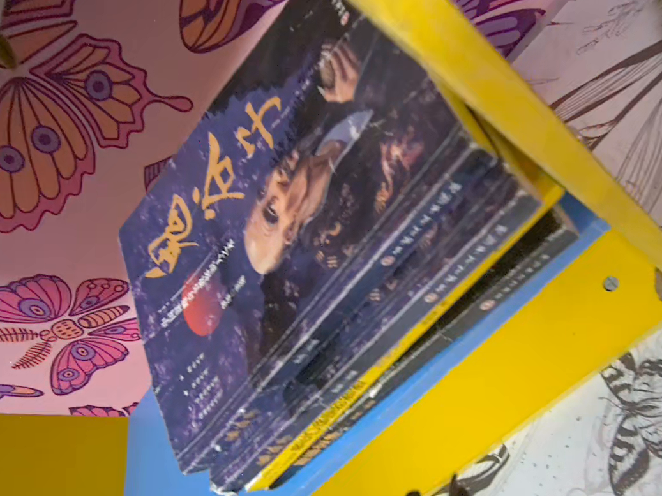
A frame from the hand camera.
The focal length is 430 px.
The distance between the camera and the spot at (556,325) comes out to 26.7 centimeters.
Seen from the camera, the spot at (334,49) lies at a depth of 18.5 centimeters.
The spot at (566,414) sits 25.7 centimeters from the camera.
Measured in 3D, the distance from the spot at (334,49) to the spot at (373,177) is 6.3 centimeters.
